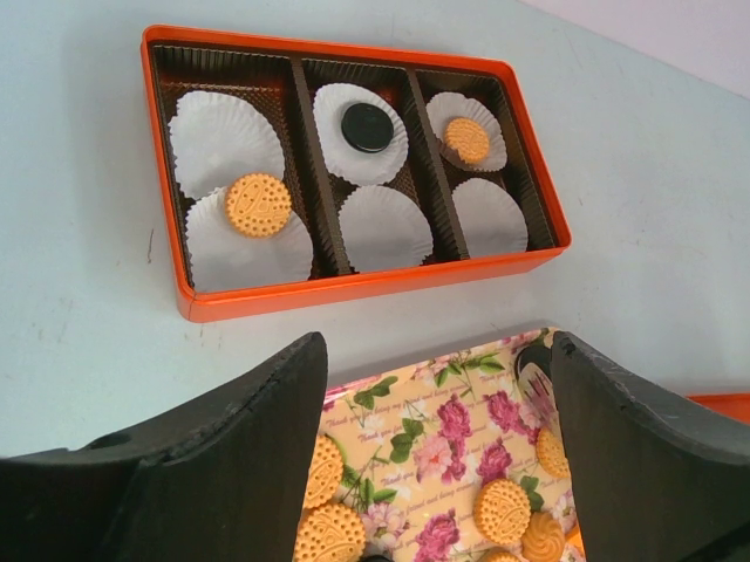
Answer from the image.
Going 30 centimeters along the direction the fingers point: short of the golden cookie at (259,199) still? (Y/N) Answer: N
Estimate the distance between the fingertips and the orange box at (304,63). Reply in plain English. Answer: Measured at the fingertips, my distance to the orange box at (304,63) is 33.9 centimeters.
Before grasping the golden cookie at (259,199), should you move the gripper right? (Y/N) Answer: N
